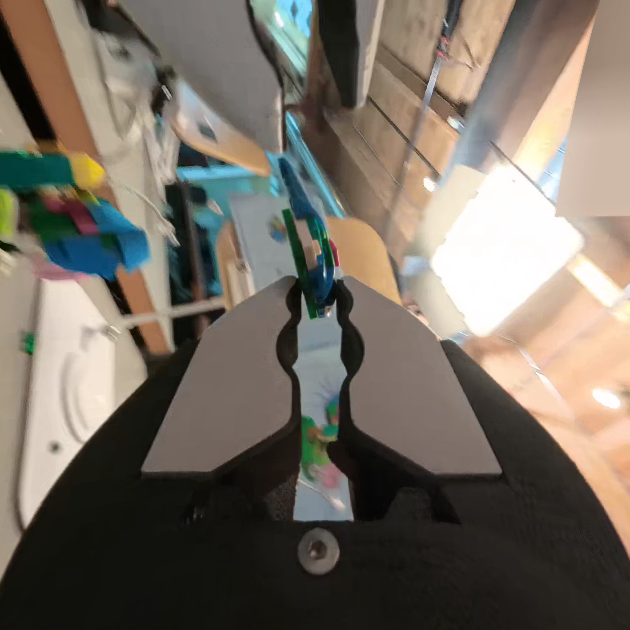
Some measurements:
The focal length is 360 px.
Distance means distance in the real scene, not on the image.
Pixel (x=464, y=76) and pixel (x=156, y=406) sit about 4.239 m from each other.
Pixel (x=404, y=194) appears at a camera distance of 4.624 m.
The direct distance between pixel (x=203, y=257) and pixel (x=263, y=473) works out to 5.134 m.
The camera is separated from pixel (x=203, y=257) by 4.903 m.
